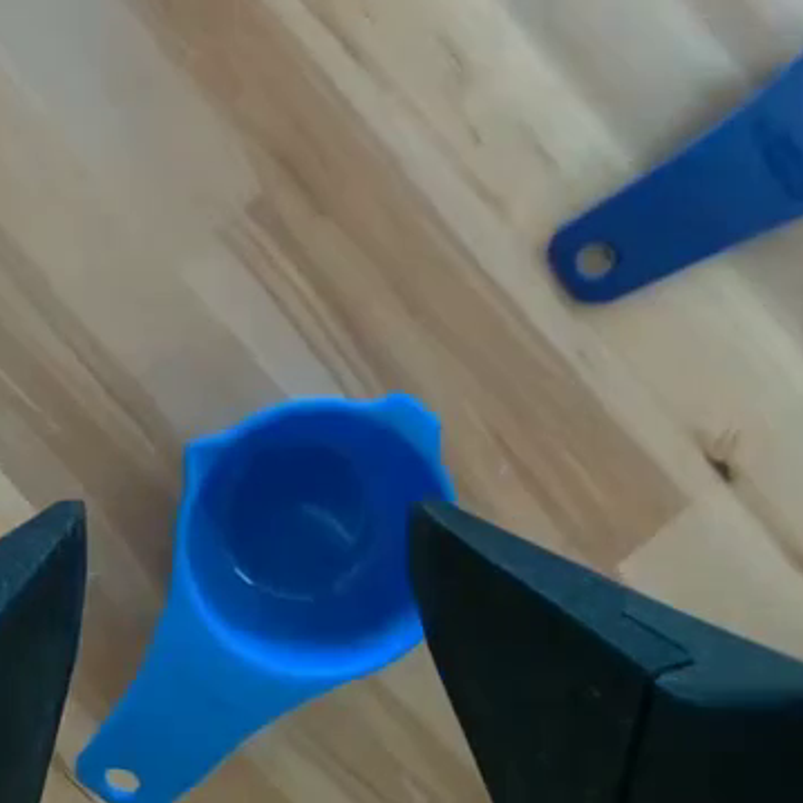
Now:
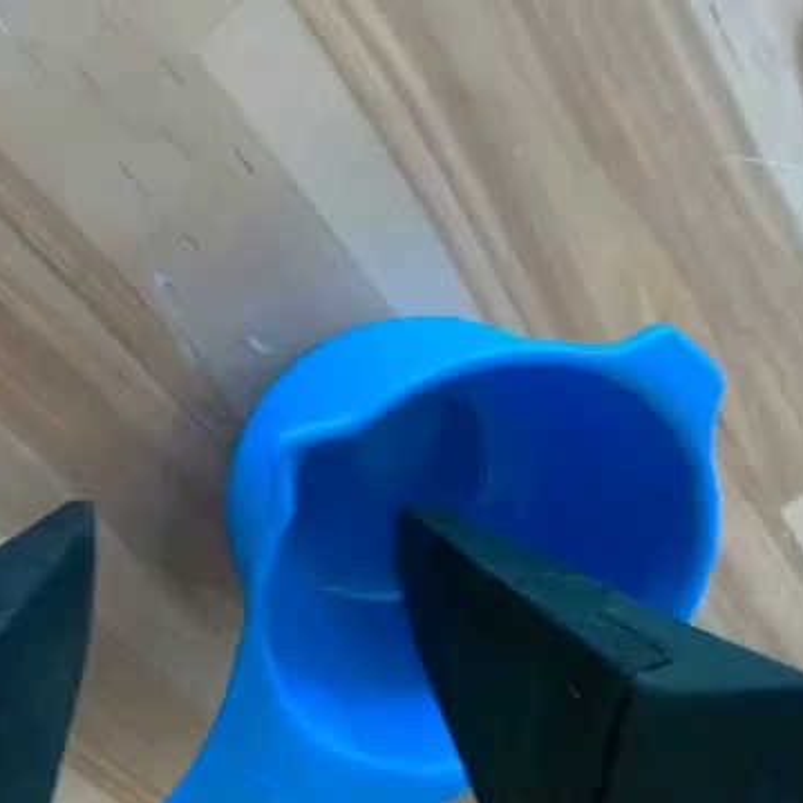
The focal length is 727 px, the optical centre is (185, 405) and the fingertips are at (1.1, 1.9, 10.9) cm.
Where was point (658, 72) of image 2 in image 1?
[451, 276]
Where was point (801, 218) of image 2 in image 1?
[567, 355]
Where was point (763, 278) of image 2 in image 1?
[551, 394]
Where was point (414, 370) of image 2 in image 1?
[260, 408]
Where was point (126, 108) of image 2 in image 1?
[143, 298]
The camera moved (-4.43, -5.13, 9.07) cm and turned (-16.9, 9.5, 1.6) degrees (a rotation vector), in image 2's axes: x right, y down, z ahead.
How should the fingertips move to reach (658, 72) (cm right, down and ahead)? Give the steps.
Same point in image 1: (451, 276)
Lens distortion: small
Without the rotation = (451, 276) rotated by (16.9, -9.5, -1.6) degrees = (333, 41)
Shift in x = 333 − 658 = -325 px
Pixels from centre = 333 − 185 = 148 px
Depth = (focal length × move right − pixels from centre × move ahead) ÷ shift = (727 × (-4.43) − 148 × 9.07) ÷ (-325) = (-3220.61 − 1342.36) ÷ (-325) = -4562.97 ÷ (-325) = 14.0 cm
Right of the camera = (x − centre x) × depth ÷ focal length = (658 − 185) × 14.0 ÷ 727 = 9.1 cm
Down from the camera = (y − centre y) × depth ÷ focal length = (72 − 405) × 14.0 ÷ 727 = -6.4 cm
Offset = (right, down, depth) − fingertips = (9.1, -6.4, 14.0) − (1.1, 1.9, 10.9) = (8.0, -8.3, 3.1) cm
Between the fingers? no
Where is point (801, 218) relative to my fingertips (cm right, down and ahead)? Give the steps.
Same point in image 1: (567, 355)
Lens distortion: small
Without the rotation = (567, 355) rotated by (16.9, -9.5, -1.6) degrees = (439, 131)
Shift in x = 439 − 801 = -362 px
Pixels from centre = 439 − 185 = 254 px
Depth = (focal length × move right − pixels from centre × move ahead) ÷ shift = (727 × (-4.43) − 254 × 9.07) ÷ (-362) = (-3220.61 − 2303.78) ÷ (-362) = -5524.39 ÷ (-362) = 15.3 cm
Right of the camera ≈ 13.1 cm
Down from the camera ≈ -4.0 cm
Offset = (right, down, depth) − fingertips = (13.1, -4.0, 15.3) − (1.1, 1.9, 10.9) = (12.0, -5.9, 4.4) cm
Between the fingers? no
